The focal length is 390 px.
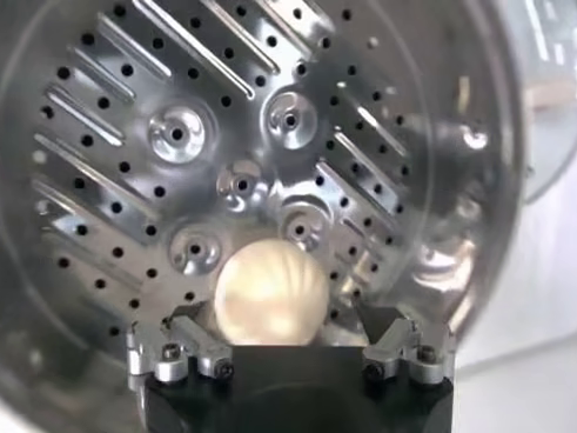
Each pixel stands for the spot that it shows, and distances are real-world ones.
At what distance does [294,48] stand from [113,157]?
0.126 meters

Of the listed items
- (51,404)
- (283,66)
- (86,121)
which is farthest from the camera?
(283,66)

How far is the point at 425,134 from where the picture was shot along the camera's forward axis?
28.2 centimetres

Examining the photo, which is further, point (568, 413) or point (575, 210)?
point (575, 210)

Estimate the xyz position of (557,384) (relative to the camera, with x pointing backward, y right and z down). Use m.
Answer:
(-0.512, 0.347, 0.216)

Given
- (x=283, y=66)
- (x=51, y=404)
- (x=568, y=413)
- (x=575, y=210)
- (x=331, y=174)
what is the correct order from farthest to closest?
1. (x=575, y=210)
2. (x=568, y=413)
3. (x=331, y=174)
4. (x=283, y=66)
5. (x=51, y=404)

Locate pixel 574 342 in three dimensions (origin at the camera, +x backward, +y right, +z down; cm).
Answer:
(-58.9, 42.2, 18.7)

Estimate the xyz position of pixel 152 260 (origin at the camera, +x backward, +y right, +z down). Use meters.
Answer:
(-0.235, -0.085, 0.027)

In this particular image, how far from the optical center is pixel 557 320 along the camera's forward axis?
0.588 m

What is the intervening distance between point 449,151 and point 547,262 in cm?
39.3

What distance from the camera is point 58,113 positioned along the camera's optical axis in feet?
0.663

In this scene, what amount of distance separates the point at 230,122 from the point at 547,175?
1.514 feet

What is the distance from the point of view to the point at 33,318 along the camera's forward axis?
0.196 m

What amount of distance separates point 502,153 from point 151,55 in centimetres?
20.8

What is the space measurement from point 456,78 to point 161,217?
0.655 feet

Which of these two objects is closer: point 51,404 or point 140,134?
point 51,404

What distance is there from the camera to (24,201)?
0.201 meters

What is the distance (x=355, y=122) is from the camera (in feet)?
0.856

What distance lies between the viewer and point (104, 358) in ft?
0.734

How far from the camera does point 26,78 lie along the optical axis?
0.190 metres

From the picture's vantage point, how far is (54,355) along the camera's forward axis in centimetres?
19.4

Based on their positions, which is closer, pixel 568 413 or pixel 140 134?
pixel 140 134

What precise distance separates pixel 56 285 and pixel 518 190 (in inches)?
10.65
